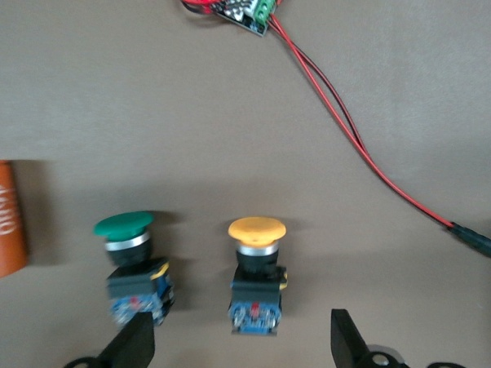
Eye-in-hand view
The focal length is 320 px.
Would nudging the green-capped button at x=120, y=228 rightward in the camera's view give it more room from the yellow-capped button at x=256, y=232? no
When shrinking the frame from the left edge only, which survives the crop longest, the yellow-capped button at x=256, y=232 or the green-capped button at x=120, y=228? the yellow-capped button
